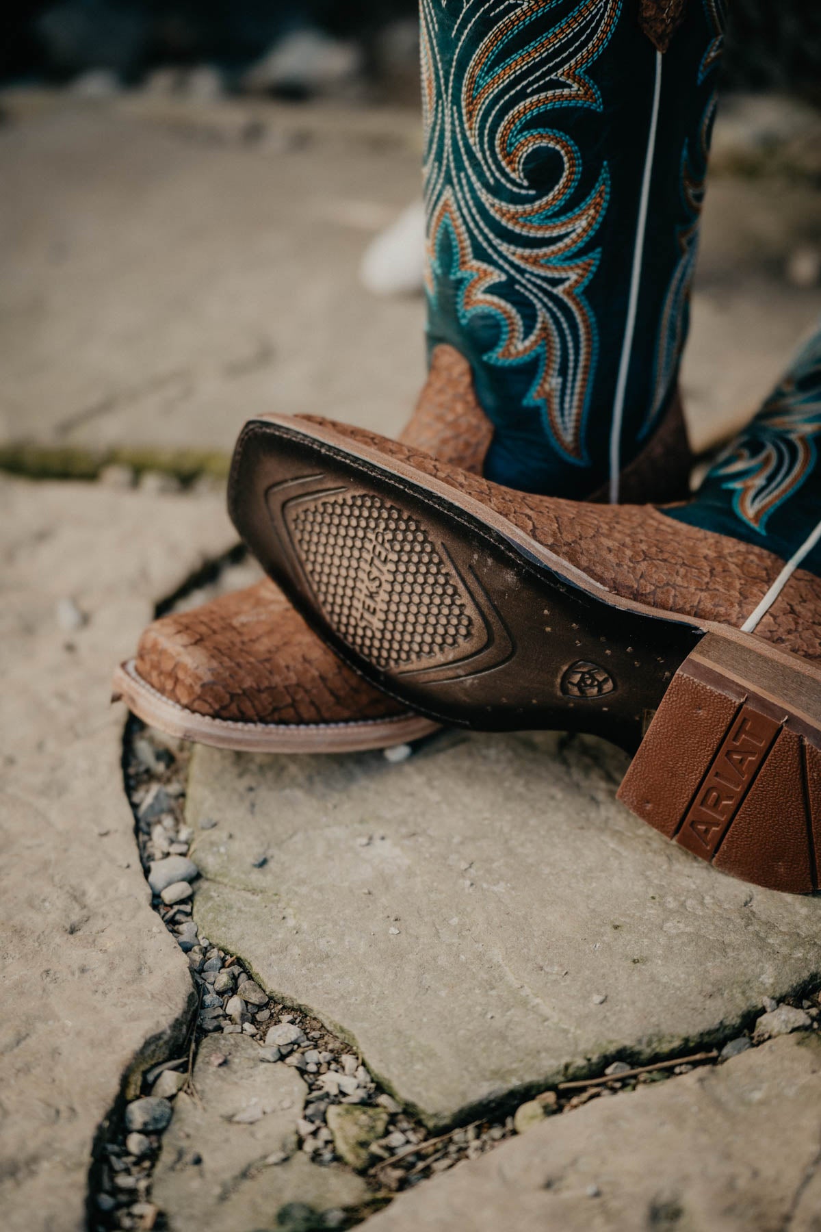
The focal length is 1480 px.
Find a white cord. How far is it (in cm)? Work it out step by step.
Location: (633, 298)
Edges: (611, 502), (659, 55)
Size in pixels = sqrt((659 - 611)^2 + (502 - 55)^2) = 450 px
Real size: about 21.6 cm
Depth = focal length * real size / size in pixels = 1480 * 21.6 / 450 = 71.0 cm
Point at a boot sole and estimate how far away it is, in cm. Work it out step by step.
Location: (263, 733)
Edges: (112, 699), (434, 731)
Size in pixels = sqrt((434 - 112)^2 + (731 - 699)^2) = 324 px
Real size: about 14.5 cm
Depth = focal length * real size / size in pixels = 1480 * 14.5 / 324 = 66.2 cm
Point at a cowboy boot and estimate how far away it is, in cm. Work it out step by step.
Location: (281, 656)
Edges: (172, 734), (674, 404)
Size in pixels = sqrt((674 - 172)^2 + (734 - 404)^2) = 601 px
Real size: about 27.3 cm
Depth = focal length * real size / size in pixels = 1480 * 27.3 / 601 = 67.2 cm
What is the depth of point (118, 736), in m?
0.700
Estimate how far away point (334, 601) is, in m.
0.641
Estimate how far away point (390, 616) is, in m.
0.626
